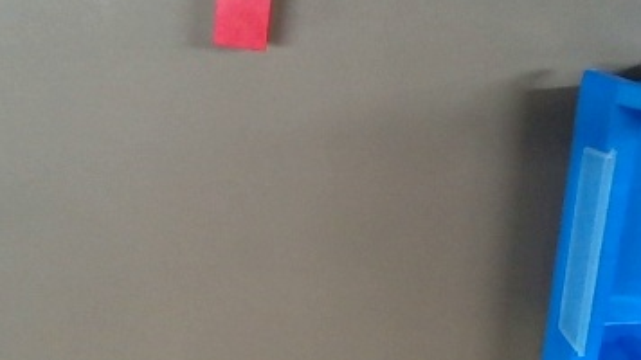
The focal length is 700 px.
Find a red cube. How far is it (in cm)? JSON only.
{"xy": [240, 8], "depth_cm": 43.8}
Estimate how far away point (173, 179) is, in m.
0.506
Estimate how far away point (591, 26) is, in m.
0.459
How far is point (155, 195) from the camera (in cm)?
51.1
